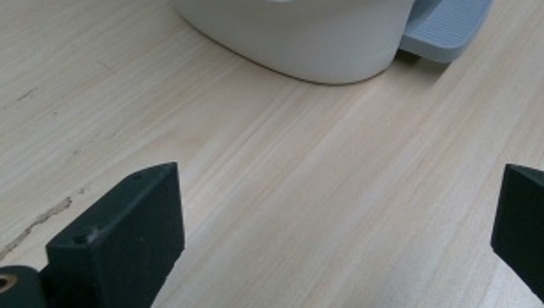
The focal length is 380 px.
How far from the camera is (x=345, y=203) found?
18.6 cm

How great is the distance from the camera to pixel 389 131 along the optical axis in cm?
20.9

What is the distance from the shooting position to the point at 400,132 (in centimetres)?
20.7

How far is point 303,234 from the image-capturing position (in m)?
0.18

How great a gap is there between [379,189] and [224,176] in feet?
0.26

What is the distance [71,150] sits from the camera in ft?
0.69

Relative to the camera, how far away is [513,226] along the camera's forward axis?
0.07 m

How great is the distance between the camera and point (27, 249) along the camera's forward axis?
180 millimetres

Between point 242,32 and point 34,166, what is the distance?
0.13m

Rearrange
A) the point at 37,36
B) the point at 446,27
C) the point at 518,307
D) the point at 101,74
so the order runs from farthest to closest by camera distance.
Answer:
1. the point at 37,36
2. the point at 101,74
3. the point at 446,27
4. the point at 518,307

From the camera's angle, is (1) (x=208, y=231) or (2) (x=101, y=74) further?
(2) (x=101, y=74)

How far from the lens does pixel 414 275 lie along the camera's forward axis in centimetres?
16.4

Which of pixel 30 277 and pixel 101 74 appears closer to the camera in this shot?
pixel 30 277

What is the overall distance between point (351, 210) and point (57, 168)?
0.15 m

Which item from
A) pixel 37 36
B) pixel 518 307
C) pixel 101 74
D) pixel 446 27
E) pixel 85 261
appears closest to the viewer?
pixel 85 261

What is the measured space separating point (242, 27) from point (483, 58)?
0.16 m

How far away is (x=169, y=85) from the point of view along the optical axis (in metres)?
0.23

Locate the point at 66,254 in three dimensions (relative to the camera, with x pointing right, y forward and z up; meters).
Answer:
(-0.034, 0.066, -0.017)

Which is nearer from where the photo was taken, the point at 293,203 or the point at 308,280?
the point at 308,280

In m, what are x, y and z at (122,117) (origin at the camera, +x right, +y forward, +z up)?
(-0.083, 0.221, 0.021)

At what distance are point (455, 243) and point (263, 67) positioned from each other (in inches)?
5.83

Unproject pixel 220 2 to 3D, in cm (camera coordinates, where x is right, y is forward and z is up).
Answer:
(-2.8, 21.4, 8.3)

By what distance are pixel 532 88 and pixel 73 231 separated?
0.25 metres
